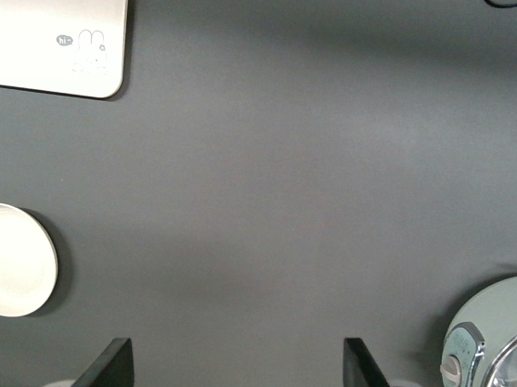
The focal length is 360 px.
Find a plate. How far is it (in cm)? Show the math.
Position in the image: (6, 254)
Endpoints: (6, 204), (6, 316)
Size in the image = 316 − 204 = 112 px
Physical size ≈ 19.9 cm
Depth = focal length × physical size ÷ size in the image = 360 × 19.9 ÷ 112 = 64.0 cm
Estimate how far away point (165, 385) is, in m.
0.630
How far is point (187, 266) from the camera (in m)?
0.586
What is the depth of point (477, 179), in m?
0.500
